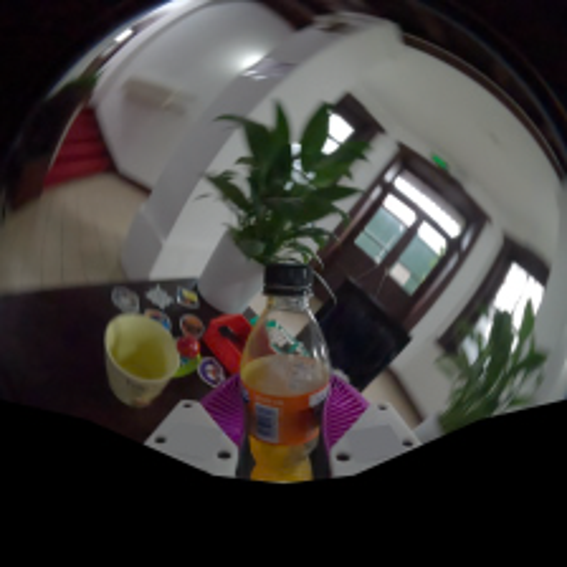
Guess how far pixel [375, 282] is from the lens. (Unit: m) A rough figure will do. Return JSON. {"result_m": 3.22}
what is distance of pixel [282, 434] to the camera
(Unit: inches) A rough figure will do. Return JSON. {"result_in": 4}
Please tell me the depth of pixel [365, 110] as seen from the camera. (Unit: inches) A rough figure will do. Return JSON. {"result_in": 96}
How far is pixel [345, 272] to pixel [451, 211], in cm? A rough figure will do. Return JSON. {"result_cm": 217}
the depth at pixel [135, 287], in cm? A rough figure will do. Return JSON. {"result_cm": 38}
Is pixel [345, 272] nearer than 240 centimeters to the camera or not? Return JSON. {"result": false}
